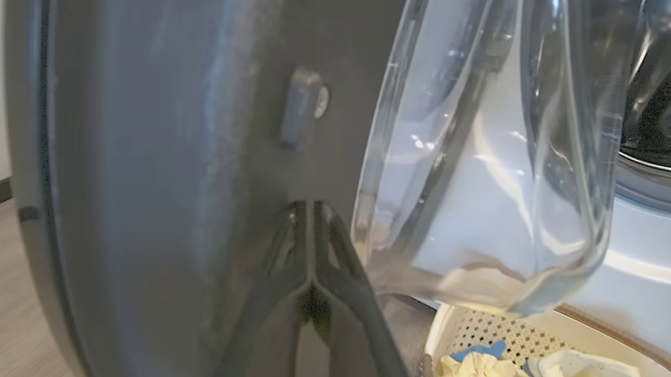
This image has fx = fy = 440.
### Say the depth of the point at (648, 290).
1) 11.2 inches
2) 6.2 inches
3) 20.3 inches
3

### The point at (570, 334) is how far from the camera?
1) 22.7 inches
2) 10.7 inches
1

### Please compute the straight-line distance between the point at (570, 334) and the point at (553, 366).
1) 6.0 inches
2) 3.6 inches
2

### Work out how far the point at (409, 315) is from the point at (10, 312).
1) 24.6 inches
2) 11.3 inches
1

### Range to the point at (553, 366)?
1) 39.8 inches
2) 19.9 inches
2

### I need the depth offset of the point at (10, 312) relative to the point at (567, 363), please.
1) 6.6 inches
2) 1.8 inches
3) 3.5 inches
1

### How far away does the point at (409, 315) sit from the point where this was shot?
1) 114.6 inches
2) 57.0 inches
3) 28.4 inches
3

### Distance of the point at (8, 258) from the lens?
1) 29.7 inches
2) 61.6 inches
1

